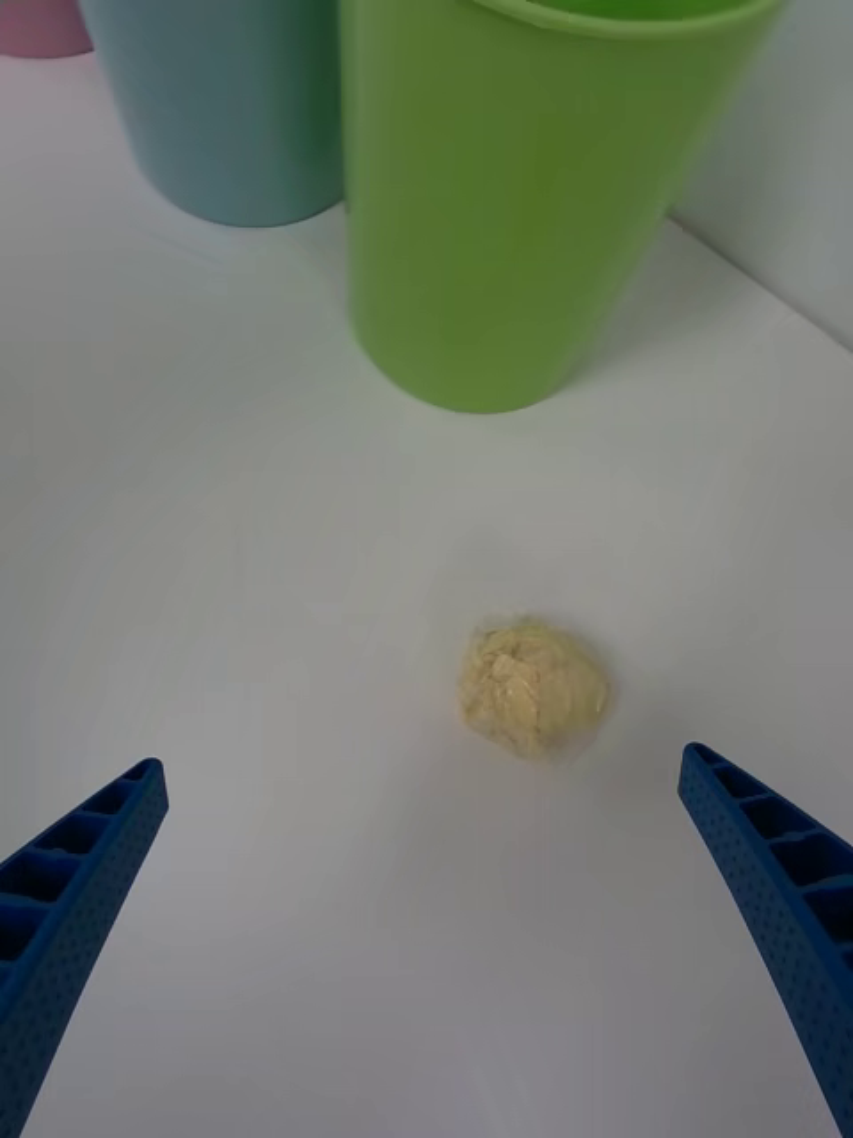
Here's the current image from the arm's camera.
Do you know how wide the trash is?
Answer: 2.7 in
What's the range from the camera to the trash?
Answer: 11.7 in
